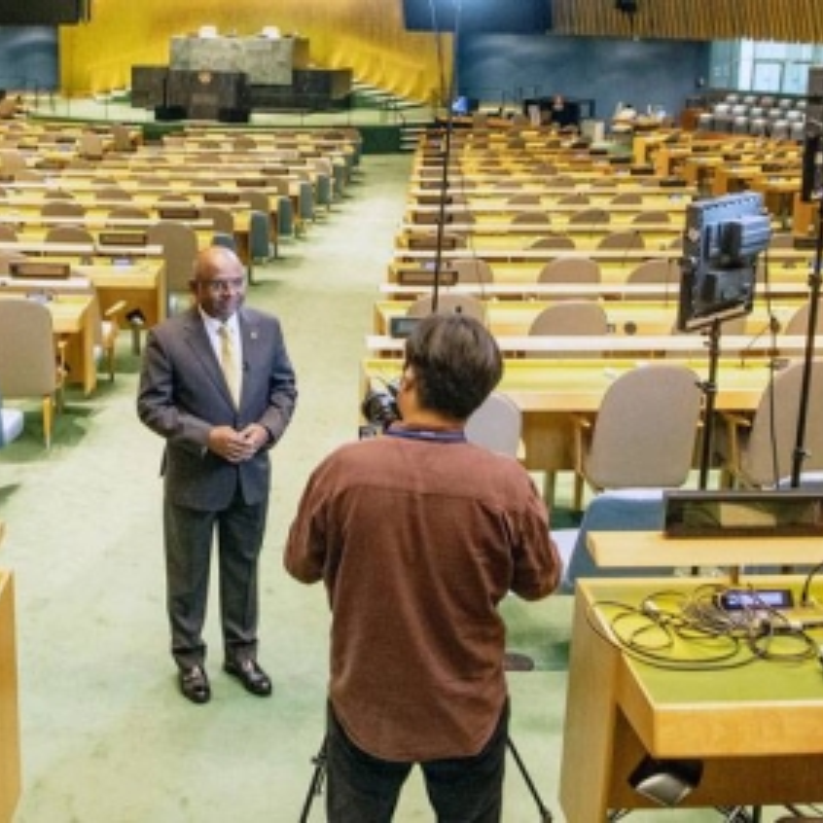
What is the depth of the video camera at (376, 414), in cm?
381.1
